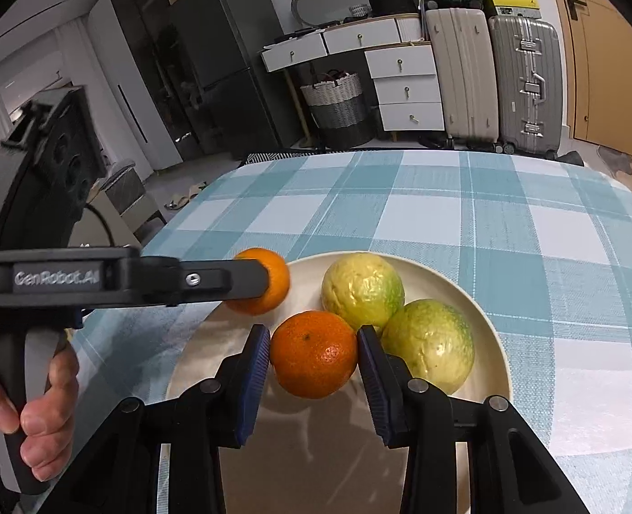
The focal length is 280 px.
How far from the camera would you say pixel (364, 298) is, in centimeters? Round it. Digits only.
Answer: 15
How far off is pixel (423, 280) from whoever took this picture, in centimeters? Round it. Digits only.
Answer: 18
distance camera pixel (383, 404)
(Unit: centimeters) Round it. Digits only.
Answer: 7
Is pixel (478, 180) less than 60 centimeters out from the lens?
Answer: yes
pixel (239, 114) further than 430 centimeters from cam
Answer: no
